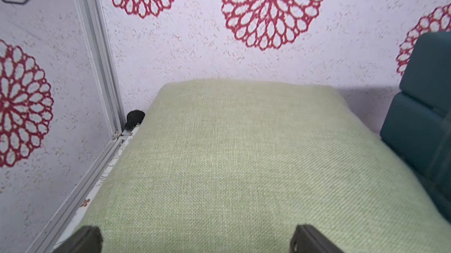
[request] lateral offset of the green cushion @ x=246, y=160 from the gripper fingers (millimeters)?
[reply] right by 43
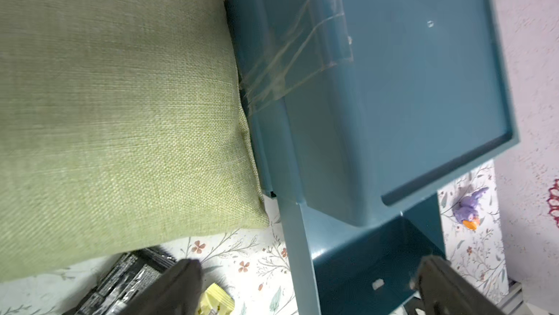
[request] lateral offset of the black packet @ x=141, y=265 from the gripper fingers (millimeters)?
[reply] left by 180
